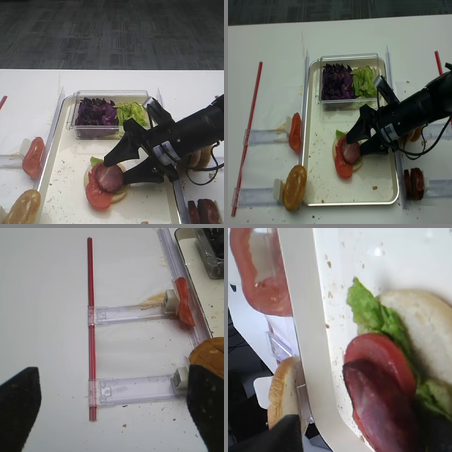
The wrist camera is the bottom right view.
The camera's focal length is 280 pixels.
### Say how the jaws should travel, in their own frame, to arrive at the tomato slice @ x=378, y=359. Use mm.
6 mm to the right, 27 mm up and 20 mm forward to get there.

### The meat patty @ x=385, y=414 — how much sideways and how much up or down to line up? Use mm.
Adjust 8 mm to the right and 8 mm up.

